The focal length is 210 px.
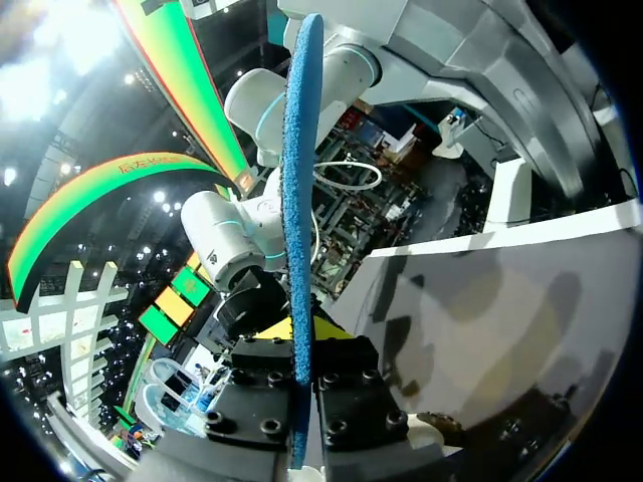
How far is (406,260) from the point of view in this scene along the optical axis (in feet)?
1.98

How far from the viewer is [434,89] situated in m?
0.32

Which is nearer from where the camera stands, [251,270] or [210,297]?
[251,270]

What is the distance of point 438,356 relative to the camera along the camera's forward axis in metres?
0.26

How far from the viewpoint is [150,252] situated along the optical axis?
16.833ft

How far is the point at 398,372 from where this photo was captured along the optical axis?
319mm

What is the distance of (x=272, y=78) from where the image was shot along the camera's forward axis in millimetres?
278

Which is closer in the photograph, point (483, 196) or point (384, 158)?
point (483, 196)

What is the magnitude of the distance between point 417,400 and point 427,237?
2071 mm

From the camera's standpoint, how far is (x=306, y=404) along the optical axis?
6.7 cm

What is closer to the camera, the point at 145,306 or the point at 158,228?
the point at 158,228

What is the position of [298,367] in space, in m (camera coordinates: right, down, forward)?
(-0.006, 0.048, 0.070)

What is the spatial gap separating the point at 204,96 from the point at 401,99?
5.06 metres

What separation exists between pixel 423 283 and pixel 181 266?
7489mm

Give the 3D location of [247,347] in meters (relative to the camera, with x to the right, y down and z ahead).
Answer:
(-0.027, 0.044, 0.076)

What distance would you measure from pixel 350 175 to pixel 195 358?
6.42 m

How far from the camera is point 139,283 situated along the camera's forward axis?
16.916 ft
